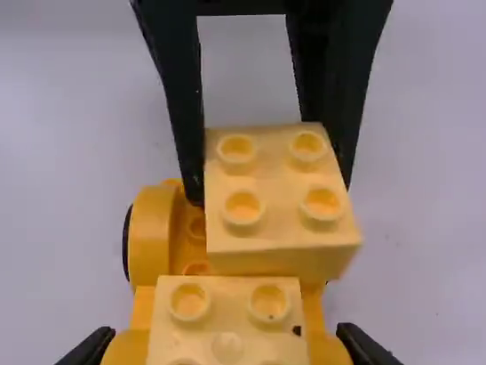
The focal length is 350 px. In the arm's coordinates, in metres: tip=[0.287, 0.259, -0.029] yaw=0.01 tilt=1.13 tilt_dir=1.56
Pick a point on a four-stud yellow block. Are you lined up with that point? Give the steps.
Four-stud yellow block: at (277, 191)
Spot straight below the gripper: (229, 345)
Offset right in the image ≈ 0.010 m
Offset up in the image ≈ 0.023 m
Image right, in the arm's axes = (cos(yaw), sin(yaw)) = (cos(0.01), sin(0.01)) = (1.000, 0.010)
Image up, in the arm's axes = (-sin(yaw), cos(yaw)) = (-0.010, 1.000)
Move = offset right * image right + offset up * image up = 0.010 * (1.000, 0.010) + 0.023 * (-0.010, 1.000) = (0.010, 0.023) m
Target = tip + move = (0.287, 0.259) + (0.010, 0.023) = (0.297, 0.282) m
Length of the move = sqrt(0.010^2 + 0.023^2) = 0.025 m
Lined up (within 0.02 m)? 0.025 >= 0.02, so no
